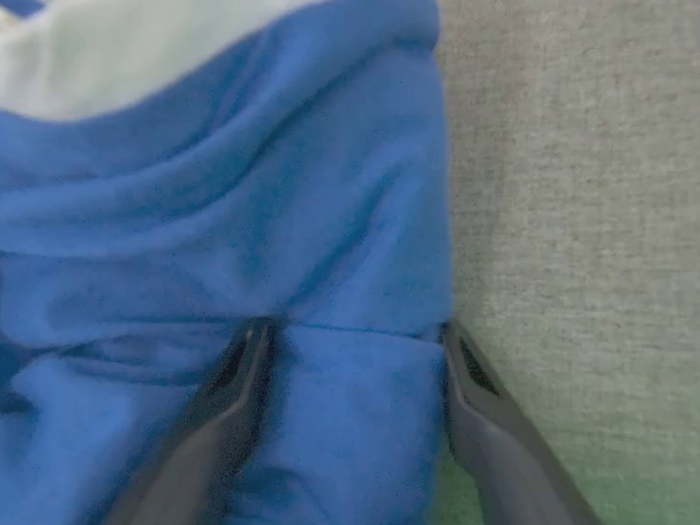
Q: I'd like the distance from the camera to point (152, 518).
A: 6.2 cm
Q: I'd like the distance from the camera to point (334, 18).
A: 8.2 cm
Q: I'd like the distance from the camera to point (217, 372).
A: 8.7 cm
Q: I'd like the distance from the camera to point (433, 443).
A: 8.5 cm
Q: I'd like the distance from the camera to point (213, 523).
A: 7.6 cm
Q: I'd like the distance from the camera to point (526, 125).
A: 10.4 cm
